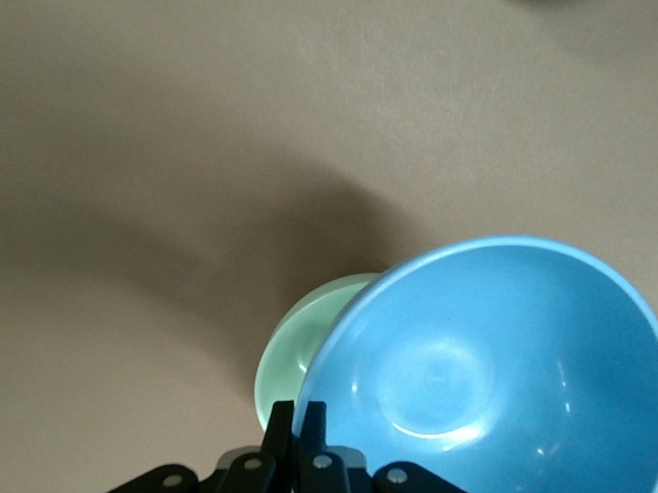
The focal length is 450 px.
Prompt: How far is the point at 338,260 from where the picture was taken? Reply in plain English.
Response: From the lens, the point at 338,260 is about 28.5 cm away.

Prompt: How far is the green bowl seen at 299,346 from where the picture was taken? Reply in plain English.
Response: From the lens, the green bowl seen at 299,346 is about 24.7 cm away.

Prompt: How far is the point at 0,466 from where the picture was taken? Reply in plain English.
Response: From the lens, the point at 0,466 is about 30.4 cm away.

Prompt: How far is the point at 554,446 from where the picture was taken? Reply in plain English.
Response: From the lens, the point at 554,446 is about 16.8 cm away.

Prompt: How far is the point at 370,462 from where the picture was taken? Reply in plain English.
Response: From the lens, the point at 370,462 is about 17.2 cm away.

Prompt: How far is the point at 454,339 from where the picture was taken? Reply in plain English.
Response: From the lens, the point at 454,339 is about 17.6 cm away.

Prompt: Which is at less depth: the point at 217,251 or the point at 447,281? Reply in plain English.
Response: When the point at 217,251 and the point at 447,281 are compared by distance to the camera, the closer is the point at 447,281.

